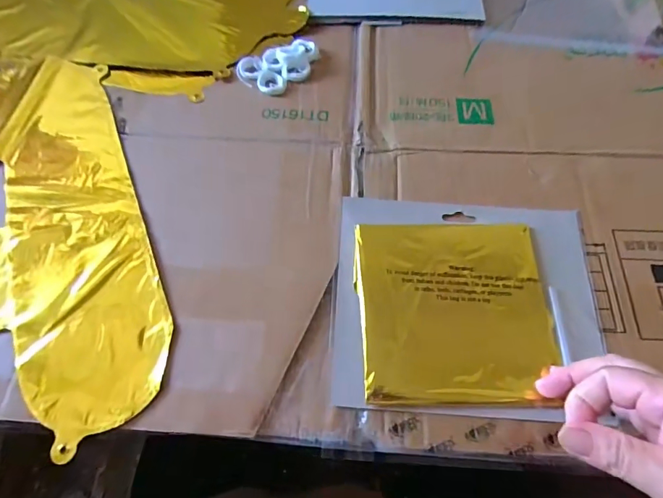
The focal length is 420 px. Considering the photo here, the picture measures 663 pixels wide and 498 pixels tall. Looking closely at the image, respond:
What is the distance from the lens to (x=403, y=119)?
400 millimetres

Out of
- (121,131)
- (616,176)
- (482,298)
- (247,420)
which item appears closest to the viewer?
(247,420)

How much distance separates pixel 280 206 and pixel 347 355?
13.7cm

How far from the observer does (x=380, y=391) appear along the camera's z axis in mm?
290

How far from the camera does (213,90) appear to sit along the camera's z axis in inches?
16.79

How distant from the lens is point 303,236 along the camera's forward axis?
0.342 m

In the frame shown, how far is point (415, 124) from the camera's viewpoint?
0.397 m

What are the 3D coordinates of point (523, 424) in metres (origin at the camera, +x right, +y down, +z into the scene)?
(0.129, 0.117, 0.281)

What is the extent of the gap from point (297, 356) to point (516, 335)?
0.517 ft

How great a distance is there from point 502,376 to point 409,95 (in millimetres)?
274

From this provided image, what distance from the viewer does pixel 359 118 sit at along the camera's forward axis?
40.3 centimetres

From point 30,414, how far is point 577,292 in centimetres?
39.8

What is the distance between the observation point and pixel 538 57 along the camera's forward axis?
43.7cm

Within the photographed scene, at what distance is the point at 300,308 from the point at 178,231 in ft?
0.401

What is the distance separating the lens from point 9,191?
368mm

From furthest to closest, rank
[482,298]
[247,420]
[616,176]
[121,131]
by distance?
1. [121,131]
2. [616,176]
3. [482,298]
4. [247,420]

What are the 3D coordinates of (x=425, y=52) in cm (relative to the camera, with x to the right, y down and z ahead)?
(9.9, -20.8, 44.5)

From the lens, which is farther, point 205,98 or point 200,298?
point 205,98

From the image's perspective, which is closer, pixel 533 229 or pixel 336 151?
pixel 533 229

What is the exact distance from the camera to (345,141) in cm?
39.0

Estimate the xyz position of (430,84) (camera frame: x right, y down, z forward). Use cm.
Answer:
(9.9, -16.6, 42.3)

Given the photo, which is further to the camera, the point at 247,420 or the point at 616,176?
the point at 616,176

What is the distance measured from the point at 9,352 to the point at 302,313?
0.214 metres
